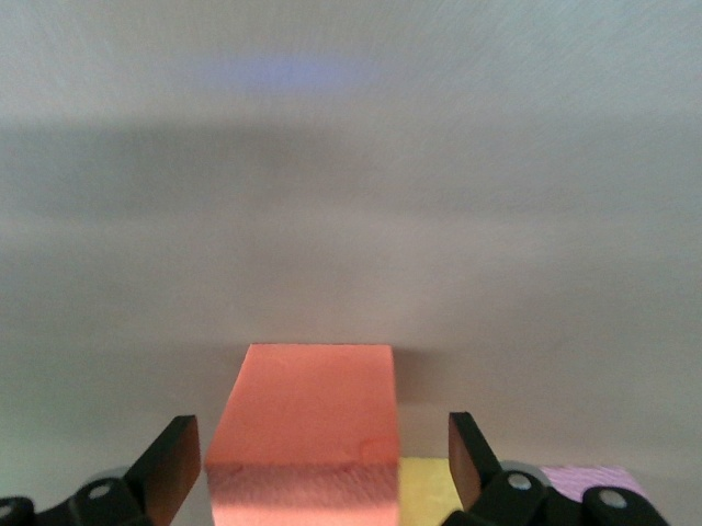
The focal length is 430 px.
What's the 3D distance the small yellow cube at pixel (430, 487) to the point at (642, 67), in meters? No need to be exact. ~0.18 m
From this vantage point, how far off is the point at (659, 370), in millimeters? ~183 mm
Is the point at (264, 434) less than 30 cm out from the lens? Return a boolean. true
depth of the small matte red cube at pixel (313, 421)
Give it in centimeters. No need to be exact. ~14 cm
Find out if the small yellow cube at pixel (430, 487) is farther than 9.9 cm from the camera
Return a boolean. true
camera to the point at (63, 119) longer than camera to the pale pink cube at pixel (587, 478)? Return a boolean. false
